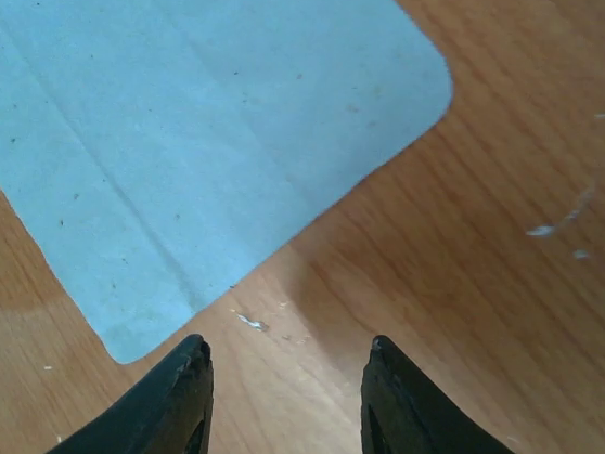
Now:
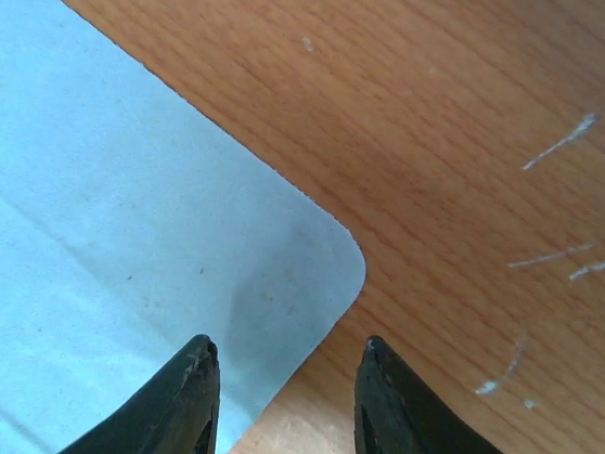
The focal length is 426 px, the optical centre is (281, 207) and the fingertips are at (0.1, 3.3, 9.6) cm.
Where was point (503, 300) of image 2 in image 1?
[580, 149]
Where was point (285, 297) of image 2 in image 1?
[369, 111]
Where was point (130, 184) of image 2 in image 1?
out of view
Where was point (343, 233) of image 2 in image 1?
[437, 60]
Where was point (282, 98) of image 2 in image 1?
out of view
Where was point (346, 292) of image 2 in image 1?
[426, 116]
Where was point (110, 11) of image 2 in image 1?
out of view
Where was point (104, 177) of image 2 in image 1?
out of view
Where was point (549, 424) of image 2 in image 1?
[594, 277]
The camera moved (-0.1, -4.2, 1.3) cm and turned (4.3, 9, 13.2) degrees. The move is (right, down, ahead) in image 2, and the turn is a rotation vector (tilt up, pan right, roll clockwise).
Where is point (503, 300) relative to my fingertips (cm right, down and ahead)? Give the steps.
Match in image 1: (580, 149)
Lens distortion: small
Without the rotation = (580, 149) rotated by (-4.3, -9, -13.2) degrees = (472, 132)
Shift in y = 132 - 300 = -168 px
Pixels from centre = 132 - 207 = -75 px
Depth = (focal length * move down - pixels from centre * move ahead) / shift = (426 * (-4.2) - (-75) * 1.3) / (-168) = (-1789.2 - (-97.5)) / (-168) = -1691.7 / (-168) = 10.1 cm
Right of the camera = (x - centre x) * depth / focal length = (503 - 281) * 10.1 / 426 = 5.3 cm
Down from the camera = (y - centre y) * depth / focal length = (300 - 207) * 10.1 / 426 = 2.2 cm
Offset = (right, down, depth) - fingertips = (5.3, 2.2, 10.1) - (0.1, 3.3, 9.6) = (5.2, -1.1, 0.5) cm
Would closing now pinch that exact spot? no
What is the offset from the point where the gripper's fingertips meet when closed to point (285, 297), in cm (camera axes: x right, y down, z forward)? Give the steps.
Match in image 1: (369, 111)
Lens distortion: small
Without the rotation = (369, 111) rotated by (-4.3, -9, -13.2) degrees = (281, 136)
Shift in y = 136 - 297 = -161 px
Pixels from centre = 136 - 207 = -71 px
Depth = (focal length * move down - pixels from centre * move ahead) / shift = (426 * (-4.2) - (-71) * 1.3) / (-161) = (-1789.2 - (-92.3)) / (-161) = -1696.9 / (-161) = 10.5 cm
Right of the camera = (x - centre x) * depth / focal length = (285 - 281) * 10.5 / 426 = 0.1 cm
Down from the camera = (y - centre y) * depth / focal length = (297 - 207) * 10.5 / 426 = 2.2 cm
Offset = (right, down, depth) - fingertips = (0.1, 2.2, 10.5) - (0.1, 3.3, 9.6) = (0.0, -1.1, 0.9) cm
Would closing now pinch that exact spot? maybe
